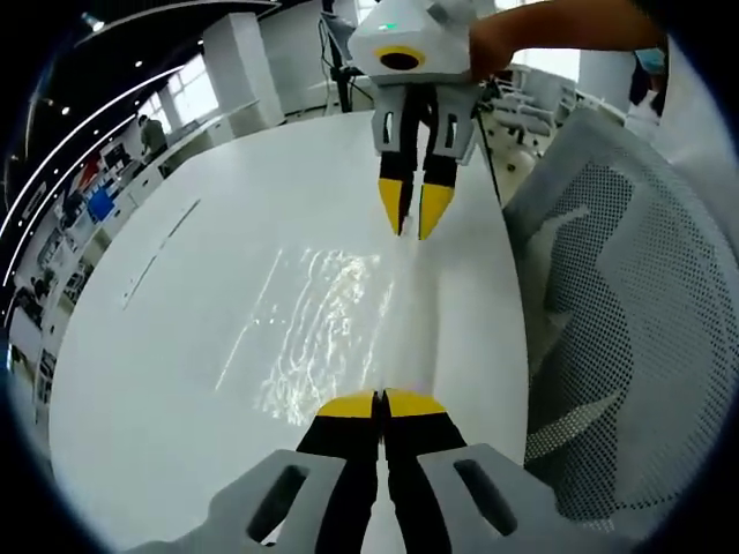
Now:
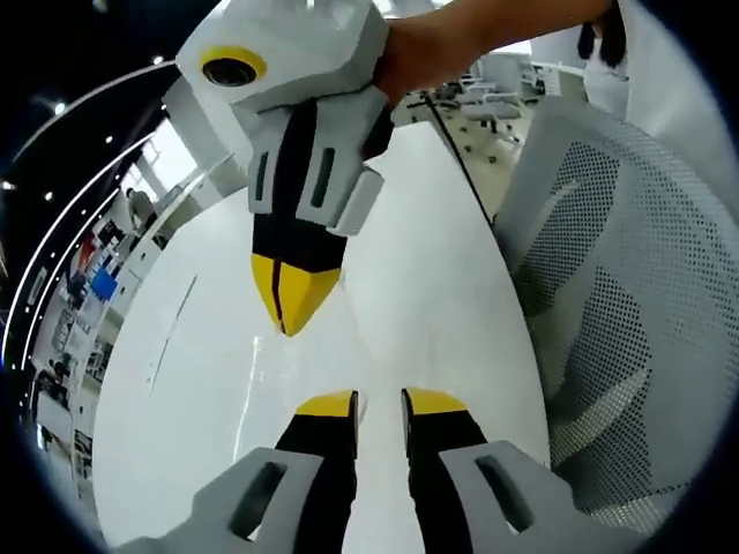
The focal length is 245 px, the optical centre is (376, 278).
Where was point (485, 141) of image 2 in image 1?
[508, 148]
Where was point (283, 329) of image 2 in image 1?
moved
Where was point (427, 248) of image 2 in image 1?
hidden
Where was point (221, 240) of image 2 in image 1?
[229, 177]
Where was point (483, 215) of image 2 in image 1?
[494, 208]
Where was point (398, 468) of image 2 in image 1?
hidden
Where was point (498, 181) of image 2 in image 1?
[510, 190]
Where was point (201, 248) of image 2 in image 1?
[207, 181]
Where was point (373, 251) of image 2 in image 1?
hidden
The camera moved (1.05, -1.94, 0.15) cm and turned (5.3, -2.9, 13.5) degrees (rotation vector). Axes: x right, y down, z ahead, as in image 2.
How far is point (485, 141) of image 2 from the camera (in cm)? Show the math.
In image 1: (508, 148)
Lens distortion: too large to triangulate
Estimated depth ≈ 205.0 cm
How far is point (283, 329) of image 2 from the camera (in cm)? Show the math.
In image 1: it moved, so can't triangulate
Estimated depth ≈ 14.0 cm
